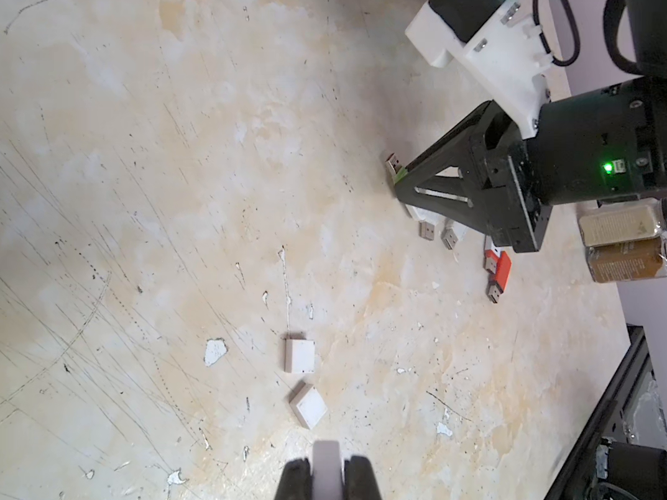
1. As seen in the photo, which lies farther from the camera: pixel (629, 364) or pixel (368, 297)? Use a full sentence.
Between pixel (368, 297) and pixel (629, 364), the one that lies farther from the camera is pixel (629, 364).
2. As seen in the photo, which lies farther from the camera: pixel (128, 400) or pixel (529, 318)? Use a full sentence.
Between pixel (529, 318) and pixel (128, 400), the one that lies farther from the camera is pixel (529, 318).
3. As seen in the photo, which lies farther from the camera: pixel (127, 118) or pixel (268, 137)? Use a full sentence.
Between pixel (268, 137) and pixel (127, 118), the one that lies farther from the camera is pixel (268, 137).
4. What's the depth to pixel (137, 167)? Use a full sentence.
The distance between the lens and pixel (137, 167) is 196 mm.
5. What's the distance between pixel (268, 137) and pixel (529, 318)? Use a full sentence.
A string stretched from pixel (268, 137) to pixel (529, 318) would measure 347 mm.
